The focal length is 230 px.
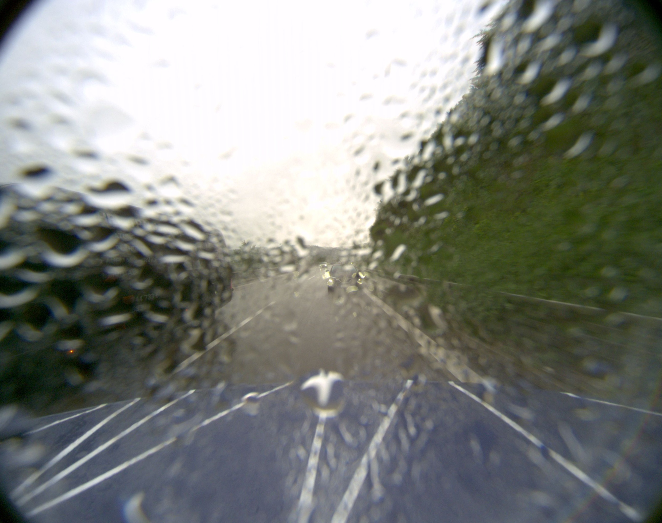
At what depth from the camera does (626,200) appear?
515 cm

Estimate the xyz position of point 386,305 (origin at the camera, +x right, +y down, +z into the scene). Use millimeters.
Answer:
(2019, 1537, 8658)

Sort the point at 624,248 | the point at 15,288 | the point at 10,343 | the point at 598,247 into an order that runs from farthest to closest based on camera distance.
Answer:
the point at 598,247, the point at 624,248, the point at 15,288, the point at 10,343

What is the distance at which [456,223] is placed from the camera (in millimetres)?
14468

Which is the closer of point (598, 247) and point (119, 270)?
point (119, 270)

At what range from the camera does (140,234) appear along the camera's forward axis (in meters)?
3.94

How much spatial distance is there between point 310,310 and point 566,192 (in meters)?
8.83

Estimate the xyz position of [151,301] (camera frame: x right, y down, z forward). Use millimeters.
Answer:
(-3058, 643, 3940)

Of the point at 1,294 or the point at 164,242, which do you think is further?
the point at 164,242

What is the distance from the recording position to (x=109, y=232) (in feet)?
11.1

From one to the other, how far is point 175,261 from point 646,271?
26.0 feet

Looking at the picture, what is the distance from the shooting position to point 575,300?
3.77m

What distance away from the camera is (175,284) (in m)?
4.58

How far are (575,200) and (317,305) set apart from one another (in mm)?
9344

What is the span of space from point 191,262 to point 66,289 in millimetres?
2486

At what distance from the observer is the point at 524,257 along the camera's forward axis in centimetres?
458

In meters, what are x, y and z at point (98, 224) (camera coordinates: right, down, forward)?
(-3.33, -0.57, 3.31)

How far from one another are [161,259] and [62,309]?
173 cm

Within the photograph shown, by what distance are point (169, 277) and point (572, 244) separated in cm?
741

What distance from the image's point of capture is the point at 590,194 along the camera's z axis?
6.54 meters

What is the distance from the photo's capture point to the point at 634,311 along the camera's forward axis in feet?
10.8

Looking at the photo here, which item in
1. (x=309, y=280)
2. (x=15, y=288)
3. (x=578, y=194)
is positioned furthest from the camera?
(x=309, y=280)

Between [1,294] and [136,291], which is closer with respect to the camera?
[1,294]
